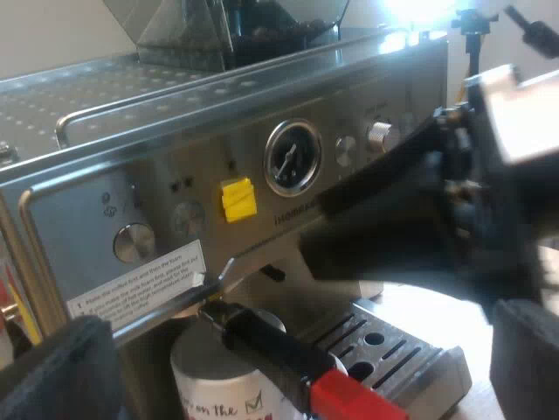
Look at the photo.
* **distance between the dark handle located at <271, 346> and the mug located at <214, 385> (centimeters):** 7
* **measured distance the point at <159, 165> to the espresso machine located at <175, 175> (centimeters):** 1
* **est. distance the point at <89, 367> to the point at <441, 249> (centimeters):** 14
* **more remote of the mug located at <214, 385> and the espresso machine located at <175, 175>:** mug
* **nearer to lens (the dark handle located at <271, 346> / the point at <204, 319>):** dark handle located at <271, 346>
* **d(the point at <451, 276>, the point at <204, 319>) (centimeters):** 17
